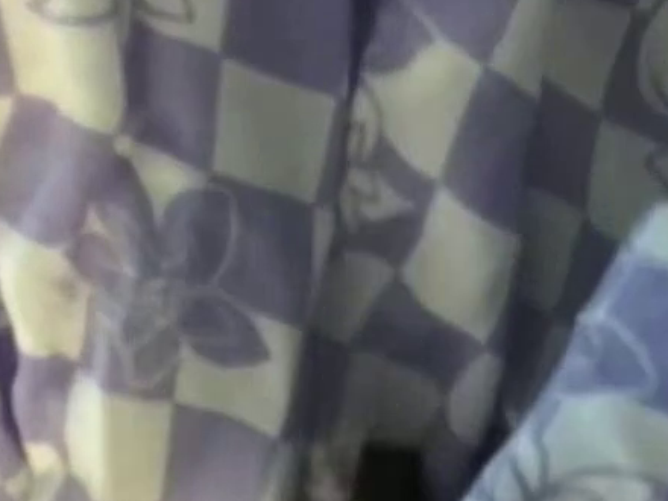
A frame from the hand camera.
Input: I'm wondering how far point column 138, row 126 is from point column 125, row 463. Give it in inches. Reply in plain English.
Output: Estimated: 1.7 in.
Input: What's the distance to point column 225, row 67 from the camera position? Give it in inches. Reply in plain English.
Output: The depth is 5.6 in.
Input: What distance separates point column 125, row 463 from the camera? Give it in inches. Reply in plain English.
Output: About 5.8 in.
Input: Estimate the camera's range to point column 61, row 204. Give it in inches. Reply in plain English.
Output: That's 5.6 in.
